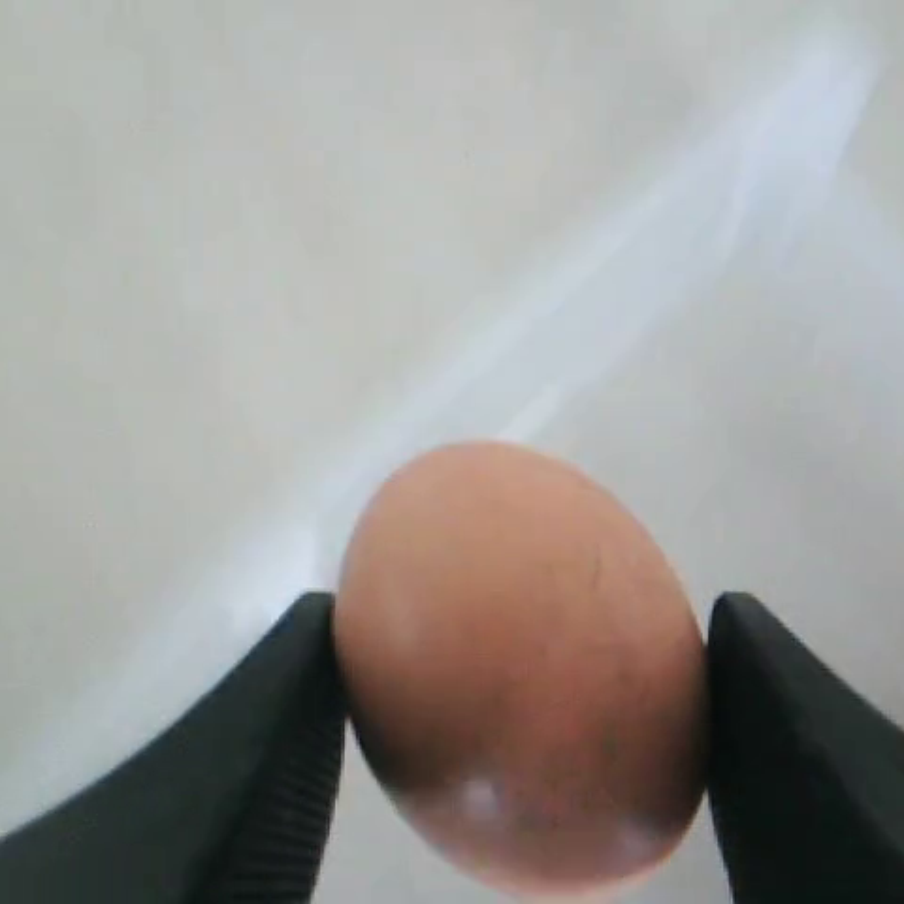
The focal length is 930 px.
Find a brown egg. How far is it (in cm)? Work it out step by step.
Pixel: (520, 641)
Endpoints: (353, 709), (697, 626)
Span in the image = sqrt((697 - 353)^2 + (709 - 626)^2) = 354 px
Physical span: about 3.9 cm
Distance = focal length * physical span / span in the image = 930 * 3.9 / 354 = 10.2 cm
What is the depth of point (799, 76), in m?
0.298
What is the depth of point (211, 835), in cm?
7.0
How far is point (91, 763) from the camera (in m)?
0.276
